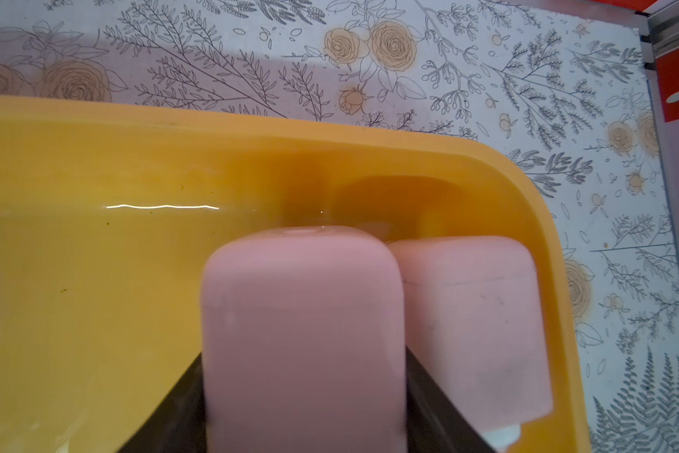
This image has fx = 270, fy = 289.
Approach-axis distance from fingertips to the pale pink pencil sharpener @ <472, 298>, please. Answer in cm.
1.3 centimetres.
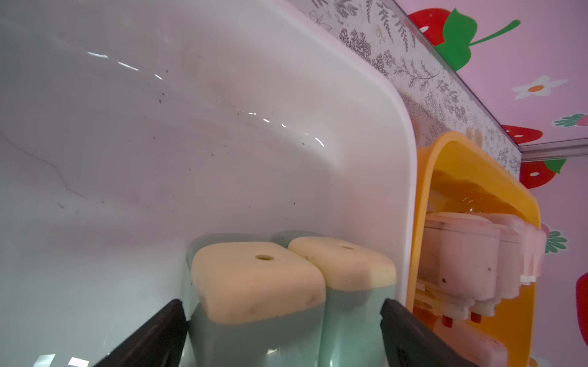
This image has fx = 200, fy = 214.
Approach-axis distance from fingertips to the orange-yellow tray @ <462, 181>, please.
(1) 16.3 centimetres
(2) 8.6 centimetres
1
